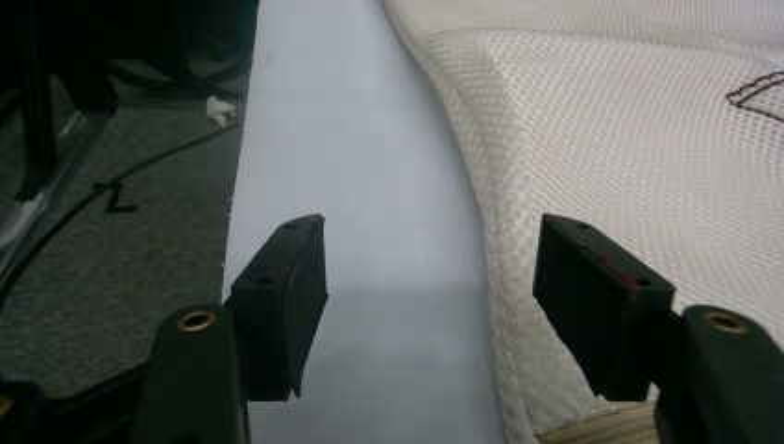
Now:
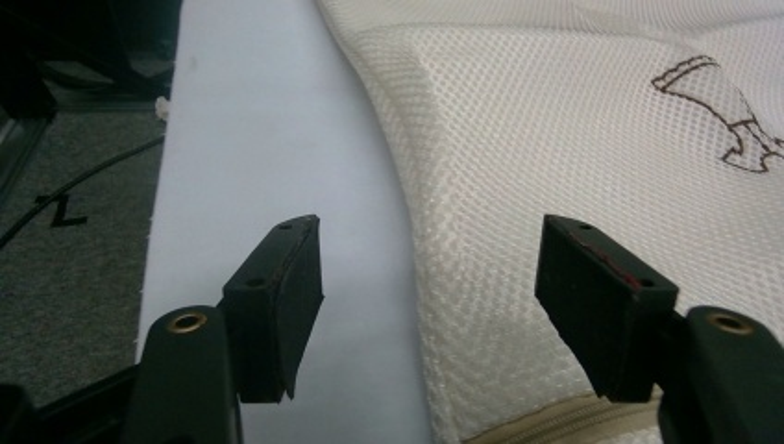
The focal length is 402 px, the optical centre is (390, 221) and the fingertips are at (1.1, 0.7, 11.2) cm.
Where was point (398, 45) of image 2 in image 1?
[472, 47]
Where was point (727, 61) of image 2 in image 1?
out of view
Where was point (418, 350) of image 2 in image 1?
[489, 343]
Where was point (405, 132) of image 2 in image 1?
[478, 131]
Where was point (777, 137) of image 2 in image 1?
out of view
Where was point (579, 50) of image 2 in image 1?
[652, 61]
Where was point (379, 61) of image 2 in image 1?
[453, 62]
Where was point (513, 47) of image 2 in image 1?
[585, 54]
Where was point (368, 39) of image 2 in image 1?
[442, 41]
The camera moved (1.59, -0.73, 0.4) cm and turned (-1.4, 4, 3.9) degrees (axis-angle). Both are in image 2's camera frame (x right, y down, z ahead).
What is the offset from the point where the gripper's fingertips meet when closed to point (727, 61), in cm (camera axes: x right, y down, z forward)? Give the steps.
Match in image 1: out of view, so can't triangulate
Estimated depth ≈ 23.5 cm
Right of the camera ≈ 20.0 cm
Down from the camera ≈ -9.4 cm
Offset = (right, down, depth) - fingertips = (20.0, -9.4, 23.5) - (1.1, 0.7, 11.2) = (18.9, -10.1, 12.3) cm
Between the fingers? no
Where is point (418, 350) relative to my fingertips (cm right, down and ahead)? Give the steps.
Match in image 1: (489, 343)
Lens distortion: small
Without the rotation = (489, 343) rotated by (1.4, -4, -3.9) degrees = (467, 325)
Disparity in x = 467 - 418 = 49 px
Pixels from centre = 467 - 390 = 77 px
Depth = (focal length * move right - pixels from centre * move ahead) / disparity = (402 * 1.59 - 77 * 0.4) / 49 = (639.18 - 30.8) / 49 = 608.38 / 49 = 12.4 cm
Right of the camera = (x - centre x) * depth / focal length = (418 - 390) * 12.4 / 402 = 0.9 cm
Down from the camera = (y - centre y) * depth / focal length = (350 - 221) * 12.4 / 402 = 4.0 cm
Offset = (right, down, depth) - fingertips = (0.9, 4.0, 12.4) - (1.1, 0.7, 11.2) = (-0.2, 3.3, 1.2) cm
Between the fingers? no
